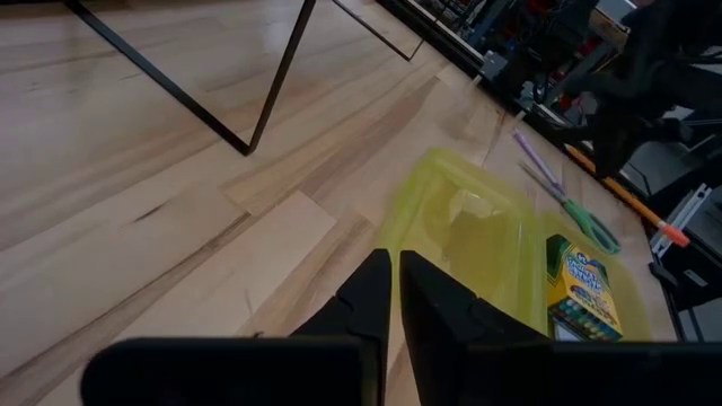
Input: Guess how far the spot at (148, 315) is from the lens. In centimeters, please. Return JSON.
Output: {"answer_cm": 20}
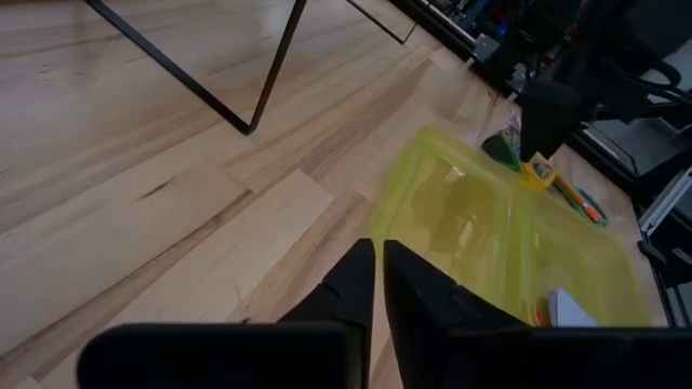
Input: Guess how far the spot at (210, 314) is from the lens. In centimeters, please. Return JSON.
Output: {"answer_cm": 20}
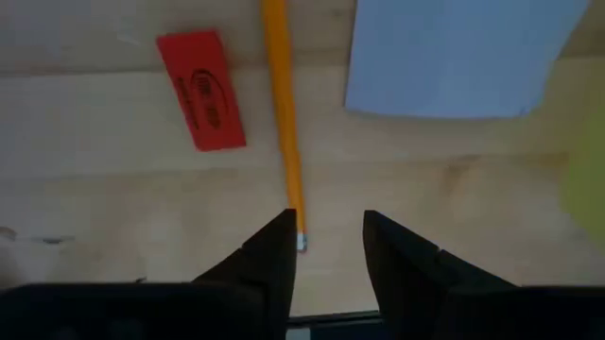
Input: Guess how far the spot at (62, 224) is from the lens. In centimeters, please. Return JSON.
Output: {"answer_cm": 16}
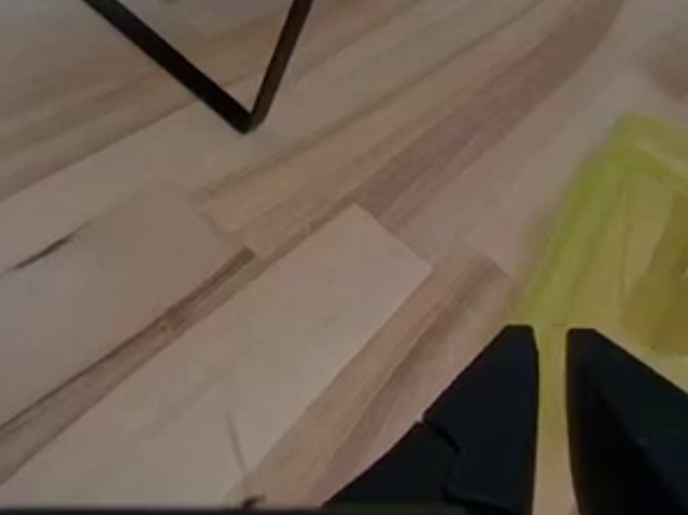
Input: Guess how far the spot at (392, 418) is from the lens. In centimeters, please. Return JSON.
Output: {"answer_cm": 26}
